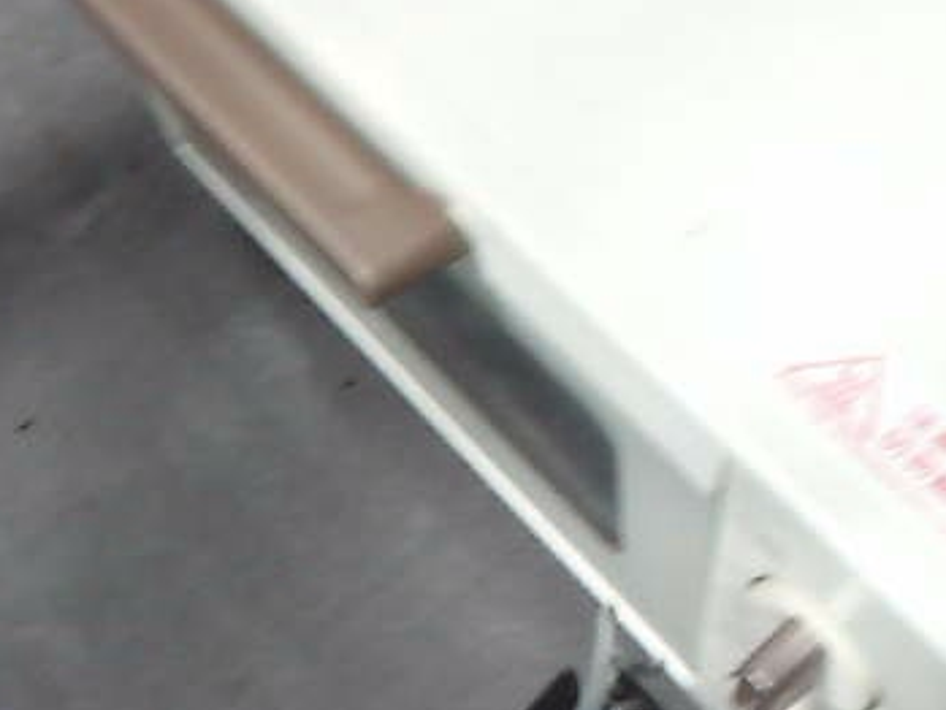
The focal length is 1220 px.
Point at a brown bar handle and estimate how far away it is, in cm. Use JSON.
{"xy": [380, 226], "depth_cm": 26.1}
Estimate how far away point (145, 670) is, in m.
0.42
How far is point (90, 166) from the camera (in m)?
0.51
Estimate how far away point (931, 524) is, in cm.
21.8
